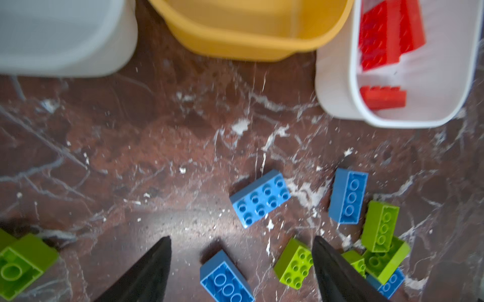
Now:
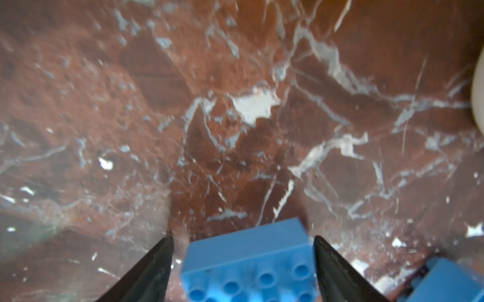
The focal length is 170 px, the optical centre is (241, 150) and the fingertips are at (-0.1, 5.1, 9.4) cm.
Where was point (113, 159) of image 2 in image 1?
[185, 167]
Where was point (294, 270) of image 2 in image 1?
[277, 184]
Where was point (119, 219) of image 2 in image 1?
[191, 196]
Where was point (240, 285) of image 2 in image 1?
[258, 198]
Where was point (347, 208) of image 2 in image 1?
[291, 158]
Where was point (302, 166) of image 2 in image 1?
[266, 145]
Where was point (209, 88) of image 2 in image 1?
[221, 125]
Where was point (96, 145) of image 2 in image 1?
[177, 163]
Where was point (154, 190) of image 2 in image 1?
[206, 176]
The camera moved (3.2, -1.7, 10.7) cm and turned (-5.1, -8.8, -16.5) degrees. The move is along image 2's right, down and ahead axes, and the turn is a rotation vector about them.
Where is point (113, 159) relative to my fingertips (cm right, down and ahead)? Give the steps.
In image 1: (185, 167)
Lens distortion: small
Without the rotation = (185, 167) rotated by (5.1, 8.8, 16.5) degrees = (212, 139)
Disparity in x = 212 - 113 = 99 px
Pixels from centre = 212 - 241 = -29 px
Depth = (focal length * move right - pixels from centre * move ahead) / disparity = (170 * 3.2 - (-29) * 10.7) / 99 = (544 - (-310.3)) / 99 = 854.3 / 99 = 8.6 cm
Right of the camera = (x - centre x) * depth / focal length = (113 - 241) * 8.6 / 170 = -6.5 cm
Down from the camera = (y - centre y) * depth / focal length = (159 - 150) * 8.6 / 170 = 0.5 cm
Offset = (right, down, depth) - fingertips = (-6.5, 0.5, 8.6) - (-0.1, 5.1, 9.4) = (-6.4, -4.6, -0.8) cm
If I closed now, would that point be between the fingertips? no
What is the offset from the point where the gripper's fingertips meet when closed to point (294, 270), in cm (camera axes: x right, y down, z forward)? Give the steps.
In image 1: (277, 184)
Lens distortion: small
Without the rotation = (277, 184) rotated by (5.1, 8.8, 16.5) degrees = (295, 183)
Disparity in y = 183 - 270 = -87 px
Pixels from centre = 183 - 150 = 33 px
Depth = (focal length * move down - pixels from centre * move ahead) / disparity = (170 * (-1.7) - 33 * 10.7) / (-87) = (-289 - 353.1) / (-87) = -642.1 / (-87) = 7.4 cm
Right of the camera: about 2.3 cm
Down from the camera: about 4.9 cm
Offset = (right, down, depth) - fingertips = (2.3, 4.9, 7.4) - (-0.1, 5.1, 9.4) = (2.4, -0.2, -2.0) cm
If I closed now, would that point be between the fingertips? maybe
